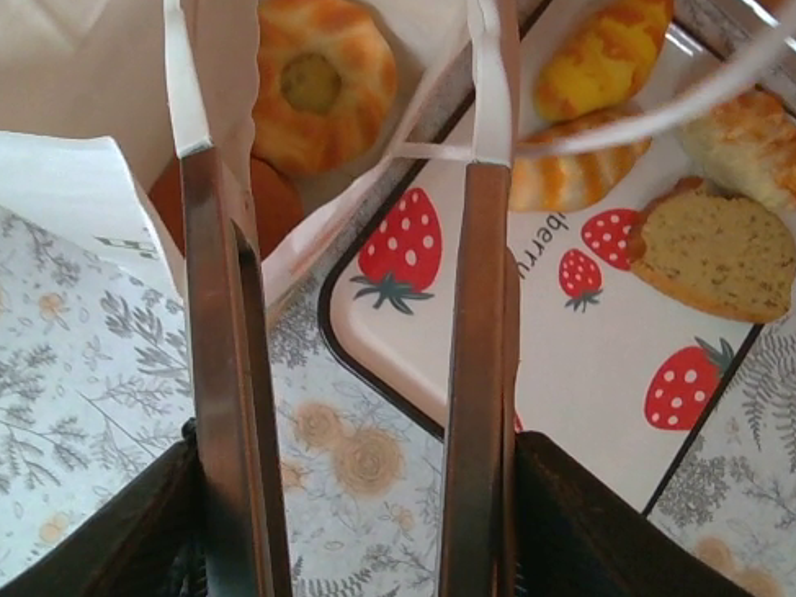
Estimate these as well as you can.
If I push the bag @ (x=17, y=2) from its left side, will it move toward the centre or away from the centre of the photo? toward the centre
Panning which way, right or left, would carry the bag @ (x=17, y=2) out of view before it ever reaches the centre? right
